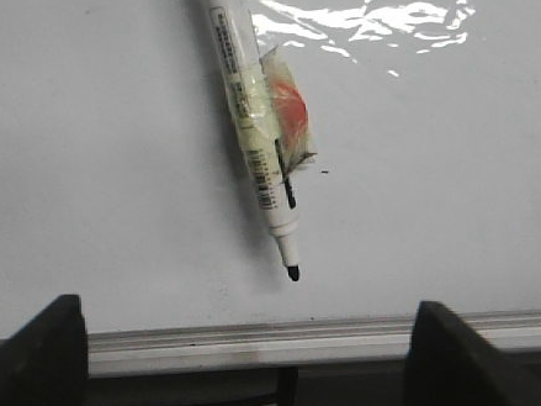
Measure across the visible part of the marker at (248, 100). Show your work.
Real size ≈ 1.6 cm
Endpoints: (228, 105), (270, 95)
Apparent size = √((270 − 228)² + (105 − 95)²) = 43 px
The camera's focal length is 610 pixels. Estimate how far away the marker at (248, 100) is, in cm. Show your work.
Depth = focal length × real size ÷ apparent size = 610 × 1.6 ÷ 43 = 22.7 cm
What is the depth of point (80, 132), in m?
0.240
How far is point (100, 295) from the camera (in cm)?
25.8
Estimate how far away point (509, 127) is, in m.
0.254
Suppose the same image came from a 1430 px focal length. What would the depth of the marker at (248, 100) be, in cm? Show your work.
Depth = focal length × real size ÷ apparent size = 1430 × 1.6 ÷ 43 = 53.2 cm
